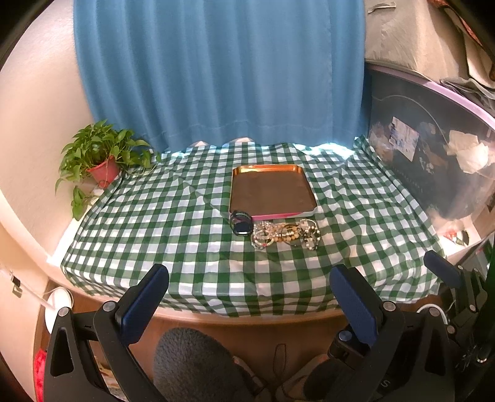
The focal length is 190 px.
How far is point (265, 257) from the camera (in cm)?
43.5
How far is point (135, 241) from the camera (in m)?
0.488
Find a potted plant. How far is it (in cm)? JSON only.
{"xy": [99, 161], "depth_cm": 59.8}
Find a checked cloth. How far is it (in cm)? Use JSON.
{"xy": [155, 223], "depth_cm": 53.8}
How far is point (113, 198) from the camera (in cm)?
64.1
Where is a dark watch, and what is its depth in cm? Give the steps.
Position in the image: (240, 223)
Edges: (229, 223), (253, 223)
Apparent span = 253 - 229 = 24 px
Actual span ≈ 5.9 cm
Distance from the camera = focal length · actual span / apparent span = 190 · 5.9 / 24 = 46.7 cm
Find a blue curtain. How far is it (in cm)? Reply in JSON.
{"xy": [217, 71], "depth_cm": 59.3}
